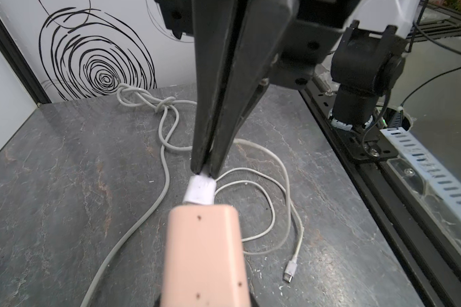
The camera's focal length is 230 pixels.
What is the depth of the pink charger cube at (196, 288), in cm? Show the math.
Actual size ≈ 2.6 cm
Edge pixels: (161, 288), (248, 288)
Apparent size = 248 - 161 = 87 px
Distance from the camera = focal length × actual size / apparent size = 230 × 2.6 / 87 = 6.9 cm
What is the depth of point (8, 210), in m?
0.397
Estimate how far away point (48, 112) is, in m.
0.626
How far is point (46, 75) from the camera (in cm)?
67.0
